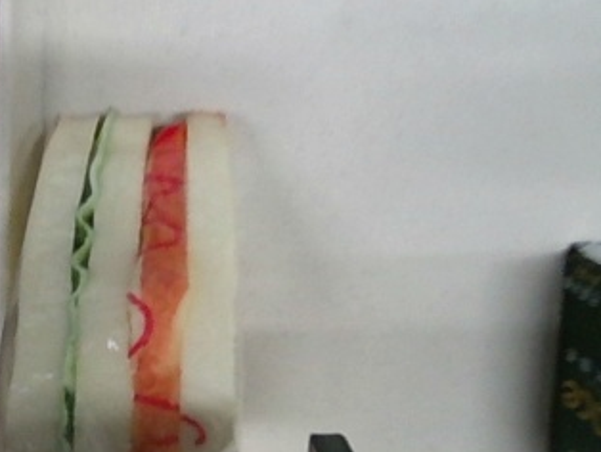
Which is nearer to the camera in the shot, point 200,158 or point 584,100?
point 200,158

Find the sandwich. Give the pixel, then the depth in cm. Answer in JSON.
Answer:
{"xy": [131, 389], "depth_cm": 13.4}

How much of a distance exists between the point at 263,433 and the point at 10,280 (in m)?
0.091

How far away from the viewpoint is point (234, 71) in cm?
20.6

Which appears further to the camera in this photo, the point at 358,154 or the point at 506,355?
the point at 506,355

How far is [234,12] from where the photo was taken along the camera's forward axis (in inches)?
7.97

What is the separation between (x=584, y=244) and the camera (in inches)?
9.37

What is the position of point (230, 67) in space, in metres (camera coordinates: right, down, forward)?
(-0.020, -0.044, 0.206)

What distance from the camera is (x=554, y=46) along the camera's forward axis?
0.734 ft

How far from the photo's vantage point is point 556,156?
0.761 feet

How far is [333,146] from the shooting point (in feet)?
0.713

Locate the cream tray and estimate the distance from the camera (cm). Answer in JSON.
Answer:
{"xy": [437, 81], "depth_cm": 21.9}

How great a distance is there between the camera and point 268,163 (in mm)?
215

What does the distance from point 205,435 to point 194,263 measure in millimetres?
36

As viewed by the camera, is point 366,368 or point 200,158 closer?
point 200,158

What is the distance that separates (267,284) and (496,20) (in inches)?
3.94

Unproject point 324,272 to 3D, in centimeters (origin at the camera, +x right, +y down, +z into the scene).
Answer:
(0.6, 1.4, 22.6)

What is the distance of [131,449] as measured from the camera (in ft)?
0.439

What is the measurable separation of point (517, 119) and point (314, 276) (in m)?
0.075
